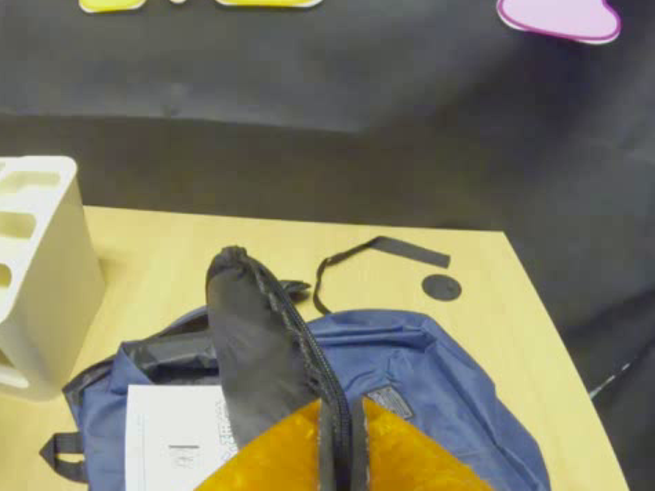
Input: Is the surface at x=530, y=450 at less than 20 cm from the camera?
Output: No.
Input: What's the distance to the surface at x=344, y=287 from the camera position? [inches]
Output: Its depth is about 23.9 in.
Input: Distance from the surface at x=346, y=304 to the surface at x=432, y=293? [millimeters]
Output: About 120 mm.
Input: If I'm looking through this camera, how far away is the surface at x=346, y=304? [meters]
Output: Depth: 0.580 m.
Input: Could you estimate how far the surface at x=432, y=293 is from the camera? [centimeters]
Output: Its depth is about 60.2 cm.
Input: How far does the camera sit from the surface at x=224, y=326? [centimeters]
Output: 18.6 cm from the camera.
